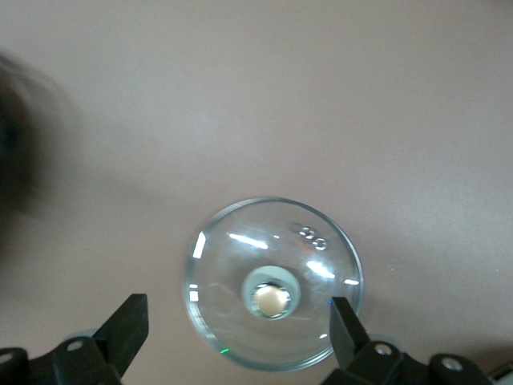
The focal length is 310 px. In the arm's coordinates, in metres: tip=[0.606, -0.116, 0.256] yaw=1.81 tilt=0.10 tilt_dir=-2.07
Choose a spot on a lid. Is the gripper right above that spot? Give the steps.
Lid: at (240, 248)
Where the gripper would land: (265, 237)
Gap right in the image ~ -0.034 m
Gap up in the image ~ -0.014 m
Image right, in the arm's axes = (cos(yaw), sin(yaw)) = (cos(1.81), sin(1.81)) = (-0.237, 0.972)
Image up, in the arm's axes = (-sin(yaw), cos(yaw)) = (-0.972, -0.237)
Move = gap right * image right + gap up * image up = -0.034 * (-0.237, 0.972) + (-0.014) * (-0.972, -0.237) = (0.022, -0.030) m
Target = tip + move = (0.606, -0.116) + (0.022, -0.030) = (0.628, -0.146) m
Length of the move = sqrt(0.022**2 + (-0.030)**2) = 0.037 m
Lined up (within 0.02 m)? 0.037 >= 0.02, so no
